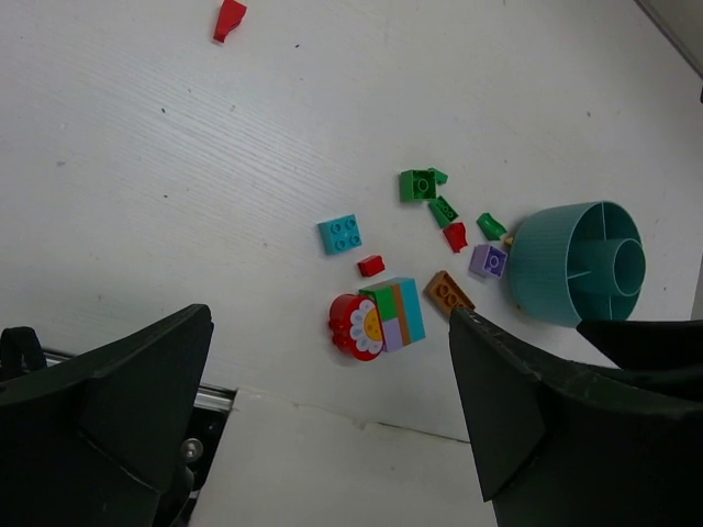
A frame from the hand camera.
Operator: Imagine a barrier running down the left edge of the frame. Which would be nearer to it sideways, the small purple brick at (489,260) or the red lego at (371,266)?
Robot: the red lego
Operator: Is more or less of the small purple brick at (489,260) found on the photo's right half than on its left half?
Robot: more
